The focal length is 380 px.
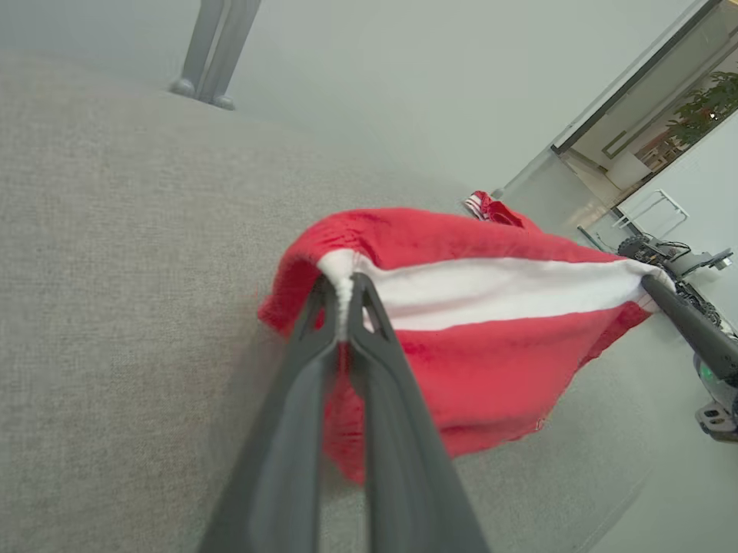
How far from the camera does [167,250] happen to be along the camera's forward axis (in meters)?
0.22

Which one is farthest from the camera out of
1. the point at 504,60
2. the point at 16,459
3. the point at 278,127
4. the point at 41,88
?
the point at 504,60

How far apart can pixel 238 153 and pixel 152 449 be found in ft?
0.85

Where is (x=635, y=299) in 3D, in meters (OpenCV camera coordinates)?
(0.197, 0.017, 0.294)

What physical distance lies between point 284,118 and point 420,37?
0.997 feet

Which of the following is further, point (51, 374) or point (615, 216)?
point (615, 216)

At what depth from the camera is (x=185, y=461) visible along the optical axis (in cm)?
16.8

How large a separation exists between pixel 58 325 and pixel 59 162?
120mm

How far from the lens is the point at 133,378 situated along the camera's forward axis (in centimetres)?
17.2

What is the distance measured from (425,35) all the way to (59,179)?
0.71 metres

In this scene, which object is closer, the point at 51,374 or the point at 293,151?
the point at 51,374

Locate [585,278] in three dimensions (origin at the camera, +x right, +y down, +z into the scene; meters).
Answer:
(0.133, 0.001, 0.242)

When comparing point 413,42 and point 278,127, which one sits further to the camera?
point 413,42

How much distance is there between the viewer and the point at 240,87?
644 mm

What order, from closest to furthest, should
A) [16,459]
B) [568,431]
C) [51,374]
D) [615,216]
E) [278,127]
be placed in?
1. [16,459]
2. [51,374]
3. [568,431]
4. [278,127]
5. [615,216]

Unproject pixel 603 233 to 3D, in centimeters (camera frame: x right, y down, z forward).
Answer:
(191.5, -36.0, 321.4)

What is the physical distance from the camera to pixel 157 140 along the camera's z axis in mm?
280

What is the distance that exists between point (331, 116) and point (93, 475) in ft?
2.49

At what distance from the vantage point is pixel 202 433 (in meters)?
0.18

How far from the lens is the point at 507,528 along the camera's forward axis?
27.3 centimetres

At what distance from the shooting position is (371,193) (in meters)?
0.43

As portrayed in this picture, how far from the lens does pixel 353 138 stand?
2.760 feet

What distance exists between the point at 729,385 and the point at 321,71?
0.70 meters
